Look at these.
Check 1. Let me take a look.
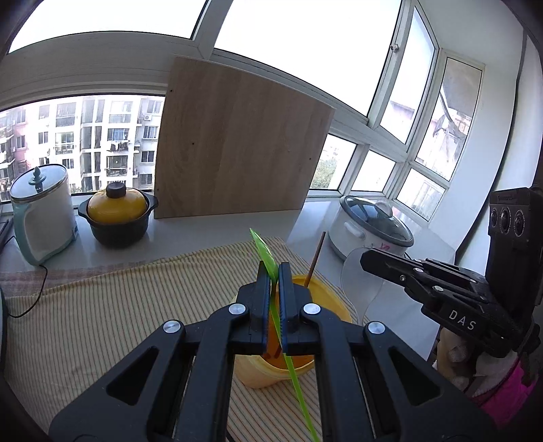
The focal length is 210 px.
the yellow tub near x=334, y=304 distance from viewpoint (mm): 257
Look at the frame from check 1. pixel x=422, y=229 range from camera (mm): 1211
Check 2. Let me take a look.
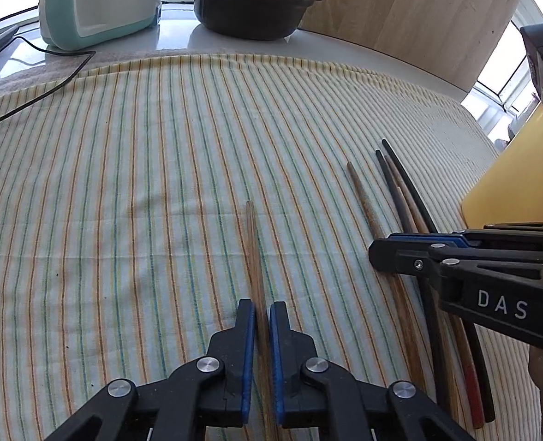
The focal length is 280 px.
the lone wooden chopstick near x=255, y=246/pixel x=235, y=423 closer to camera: pixel x=235, y=423
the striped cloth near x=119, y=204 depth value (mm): 135
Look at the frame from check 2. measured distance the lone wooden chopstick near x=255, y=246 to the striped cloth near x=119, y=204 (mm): 76
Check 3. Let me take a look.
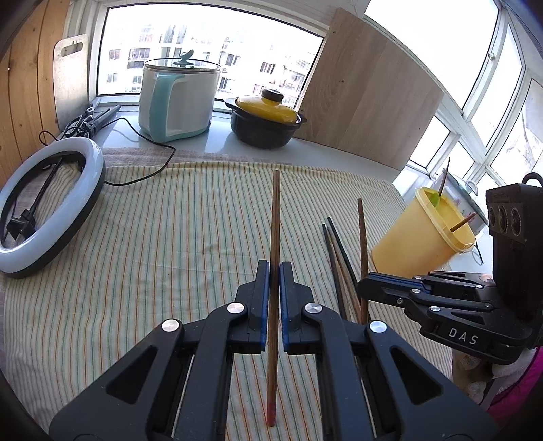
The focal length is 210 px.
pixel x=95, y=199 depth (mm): 183
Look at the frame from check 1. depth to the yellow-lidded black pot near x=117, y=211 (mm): 338
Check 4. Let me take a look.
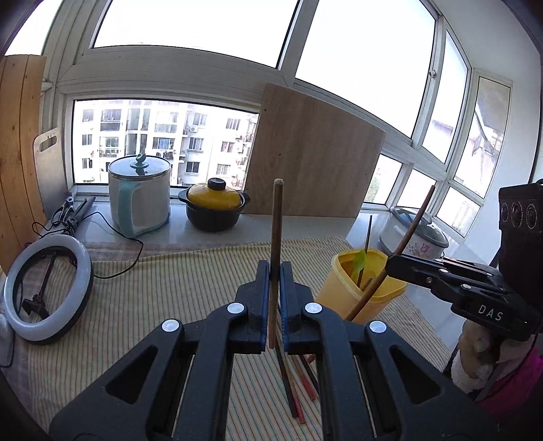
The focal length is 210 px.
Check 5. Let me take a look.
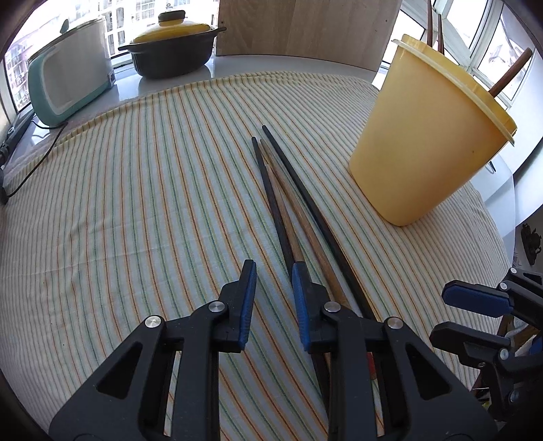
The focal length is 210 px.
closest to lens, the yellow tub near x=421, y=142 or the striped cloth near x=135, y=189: yellow tub
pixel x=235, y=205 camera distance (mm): 153
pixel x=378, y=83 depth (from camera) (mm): 441
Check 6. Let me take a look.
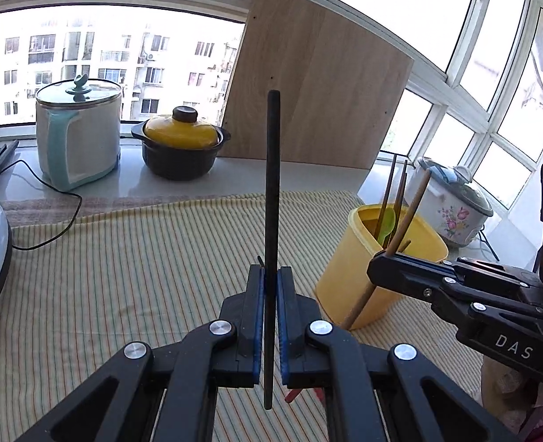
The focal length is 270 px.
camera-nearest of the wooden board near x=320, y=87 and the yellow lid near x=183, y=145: yellow lid
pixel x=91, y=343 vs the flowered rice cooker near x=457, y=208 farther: flowered rice cooker near x=457, y=208
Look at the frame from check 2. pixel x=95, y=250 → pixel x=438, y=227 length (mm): 232
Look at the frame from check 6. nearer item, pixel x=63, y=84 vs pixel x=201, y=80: pixel x=63, y=84
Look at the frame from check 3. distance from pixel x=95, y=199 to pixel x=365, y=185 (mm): 546
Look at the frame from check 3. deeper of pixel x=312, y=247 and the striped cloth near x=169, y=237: pixel x=312, y=247
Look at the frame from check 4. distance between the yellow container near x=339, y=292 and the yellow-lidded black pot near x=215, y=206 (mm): 344
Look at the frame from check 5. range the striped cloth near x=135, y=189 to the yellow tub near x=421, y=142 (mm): 216
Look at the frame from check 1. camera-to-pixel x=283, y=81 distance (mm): 572
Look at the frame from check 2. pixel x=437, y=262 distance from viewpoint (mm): 108
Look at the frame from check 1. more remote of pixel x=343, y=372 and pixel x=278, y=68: pixel x=278, y=68
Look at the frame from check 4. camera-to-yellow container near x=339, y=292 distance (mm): 297
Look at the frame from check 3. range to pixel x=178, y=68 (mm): 262
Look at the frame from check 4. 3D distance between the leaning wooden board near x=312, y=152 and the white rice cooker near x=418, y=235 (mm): 439
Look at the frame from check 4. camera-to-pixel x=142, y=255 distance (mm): 378
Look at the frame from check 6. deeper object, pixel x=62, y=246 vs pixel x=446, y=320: pixel x=62, y=246
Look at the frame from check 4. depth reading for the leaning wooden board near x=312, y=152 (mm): 657
